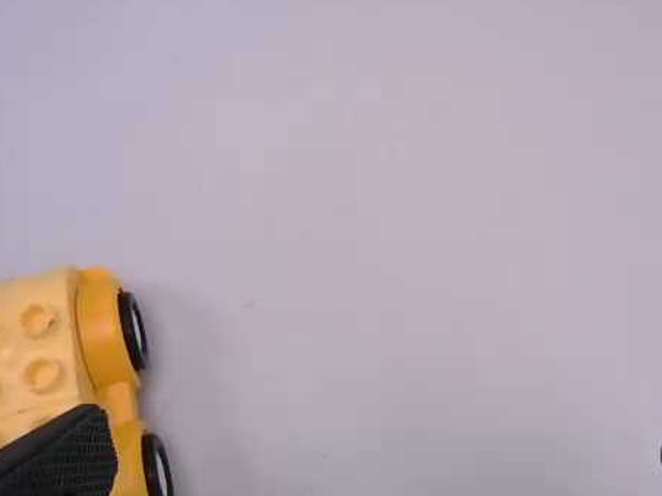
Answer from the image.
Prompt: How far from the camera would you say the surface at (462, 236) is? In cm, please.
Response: Approximately 24.2 centimetres.

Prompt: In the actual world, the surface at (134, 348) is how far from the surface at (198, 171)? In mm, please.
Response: It comes to 81 millimetres.

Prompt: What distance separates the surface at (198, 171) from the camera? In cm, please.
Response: About 24.5 centimetres.

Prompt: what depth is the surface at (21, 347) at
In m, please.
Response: Around 0.169 metres.

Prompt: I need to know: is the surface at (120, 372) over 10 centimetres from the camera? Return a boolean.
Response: true

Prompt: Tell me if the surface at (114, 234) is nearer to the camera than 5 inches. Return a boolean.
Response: false

